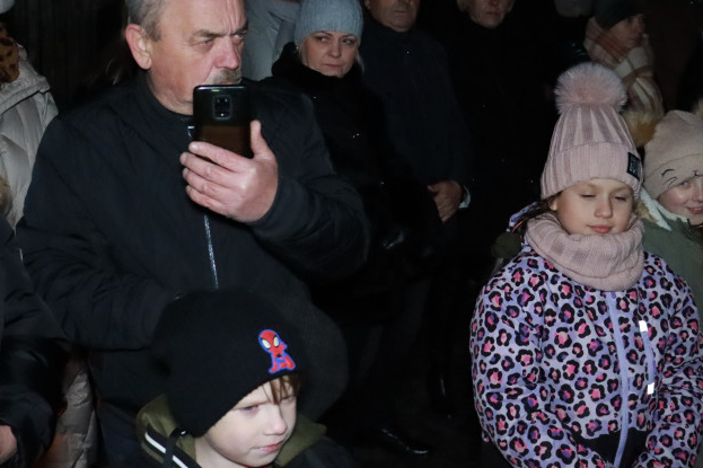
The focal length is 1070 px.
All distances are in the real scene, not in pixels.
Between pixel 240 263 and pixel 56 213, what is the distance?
17.8 inches

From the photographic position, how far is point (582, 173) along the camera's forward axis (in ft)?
9.58

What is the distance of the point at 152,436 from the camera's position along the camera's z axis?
87.3 inches

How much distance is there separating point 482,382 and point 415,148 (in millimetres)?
1977

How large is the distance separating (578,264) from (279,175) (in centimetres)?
90

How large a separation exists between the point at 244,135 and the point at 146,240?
0.40 metres

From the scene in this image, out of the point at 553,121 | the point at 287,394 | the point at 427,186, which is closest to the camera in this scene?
the point at 287,394

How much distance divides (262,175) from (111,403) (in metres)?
0.79

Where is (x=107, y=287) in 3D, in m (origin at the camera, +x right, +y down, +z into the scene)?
(-0.54, 0.12, 2.37)

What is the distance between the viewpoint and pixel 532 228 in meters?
2.90

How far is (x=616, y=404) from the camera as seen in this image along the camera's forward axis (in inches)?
109

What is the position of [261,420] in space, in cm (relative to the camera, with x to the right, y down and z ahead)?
(-18, 36, 212)

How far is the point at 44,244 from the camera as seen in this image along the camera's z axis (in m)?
2.51

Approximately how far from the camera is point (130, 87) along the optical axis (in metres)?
2.60

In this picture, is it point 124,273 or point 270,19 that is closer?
point 124,273

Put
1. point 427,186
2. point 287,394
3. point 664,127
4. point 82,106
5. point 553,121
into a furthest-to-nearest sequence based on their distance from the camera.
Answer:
point 553,121 → point 427,186 → point 664,127 → point 82,106 → point 287,394

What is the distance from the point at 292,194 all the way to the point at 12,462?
821 mm

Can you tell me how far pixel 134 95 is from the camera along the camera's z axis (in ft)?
8.41

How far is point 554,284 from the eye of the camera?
9.10 ft

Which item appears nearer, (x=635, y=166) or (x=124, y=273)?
(x=124, y=273)

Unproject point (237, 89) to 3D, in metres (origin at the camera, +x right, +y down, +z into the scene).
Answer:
(-0.24, -0.30, 2.22)

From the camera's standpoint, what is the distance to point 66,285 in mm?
2428

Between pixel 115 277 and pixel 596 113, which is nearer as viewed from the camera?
pixel 115 277
